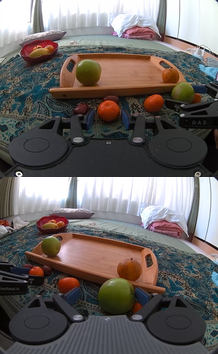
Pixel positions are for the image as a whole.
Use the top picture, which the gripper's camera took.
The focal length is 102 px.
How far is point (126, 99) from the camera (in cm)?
20.7
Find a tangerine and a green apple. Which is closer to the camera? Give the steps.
Tangerine: at (108, 110), depth ≈ 15.2 cm
Green apple: at (88, 73), depth ≈ 20.5 cm
Compare the depths: 15.2 < 20.5
Closer to the camera: tangerine
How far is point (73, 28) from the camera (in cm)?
145.2
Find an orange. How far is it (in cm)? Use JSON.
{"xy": [170, 75], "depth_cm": 23.1}
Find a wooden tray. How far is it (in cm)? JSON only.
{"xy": [122, 70], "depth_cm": 31.2}
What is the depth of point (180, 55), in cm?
67.9
